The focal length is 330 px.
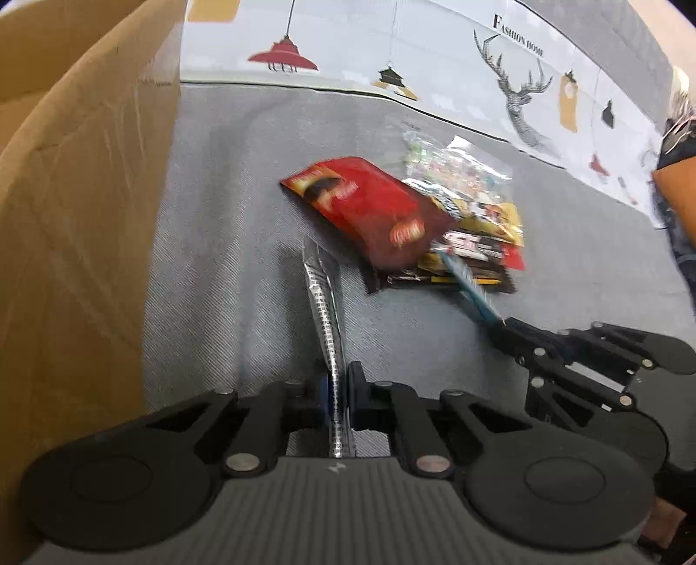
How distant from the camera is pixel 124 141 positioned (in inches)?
3.95

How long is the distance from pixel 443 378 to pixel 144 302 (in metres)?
0.18

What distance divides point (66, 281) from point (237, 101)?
0.25 m

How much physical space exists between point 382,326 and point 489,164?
0.821 ft

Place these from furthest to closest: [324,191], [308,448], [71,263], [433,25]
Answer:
[433,25] → [324,191] → [308,448] → [71,263]

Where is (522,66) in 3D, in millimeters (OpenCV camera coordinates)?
(310, -382, 385)

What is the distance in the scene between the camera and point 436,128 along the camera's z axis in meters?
0.32

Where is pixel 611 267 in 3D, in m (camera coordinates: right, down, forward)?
(0.376, -0.032, 0.328)

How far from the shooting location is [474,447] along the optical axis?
6.7cm

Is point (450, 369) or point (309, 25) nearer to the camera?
point (450, 369)

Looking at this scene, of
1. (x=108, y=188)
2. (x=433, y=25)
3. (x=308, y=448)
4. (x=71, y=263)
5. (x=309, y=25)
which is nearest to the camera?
(x=71, y=263)

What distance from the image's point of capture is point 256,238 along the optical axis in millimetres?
194

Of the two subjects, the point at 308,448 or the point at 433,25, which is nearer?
the point at 308,448

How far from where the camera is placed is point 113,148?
0.297 feet

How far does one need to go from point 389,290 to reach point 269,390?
0.12 metres

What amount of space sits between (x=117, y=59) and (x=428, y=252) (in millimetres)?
198

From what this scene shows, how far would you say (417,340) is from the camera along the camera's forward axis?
19.4cm

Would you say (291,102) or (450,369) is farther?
(291,102)

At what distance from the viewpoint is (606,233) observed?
1.202 feet

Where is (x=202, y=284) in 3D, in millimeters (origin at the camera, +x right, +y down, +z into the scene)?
(-77, -3, 170)

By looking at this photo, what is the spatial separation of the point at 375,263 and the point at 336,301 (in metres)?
0.04

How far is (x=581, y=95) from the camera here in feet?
1.40

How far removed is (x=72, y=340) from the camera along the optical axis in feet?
0.23
